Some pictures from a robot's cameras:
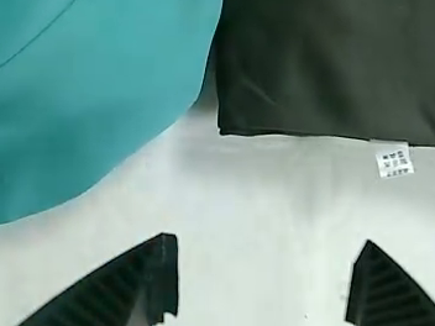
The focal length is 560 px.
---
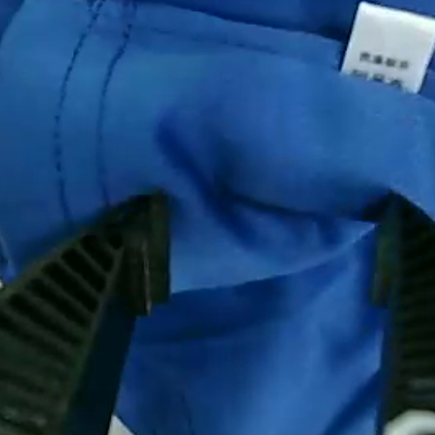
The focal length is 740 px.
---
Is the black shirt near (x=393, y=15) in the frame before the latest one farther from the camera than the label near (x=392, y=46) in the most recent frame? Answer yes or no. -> yes
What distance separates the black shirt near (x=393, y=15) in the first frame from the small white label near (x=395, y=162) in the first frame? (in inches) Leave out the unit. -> 2.3
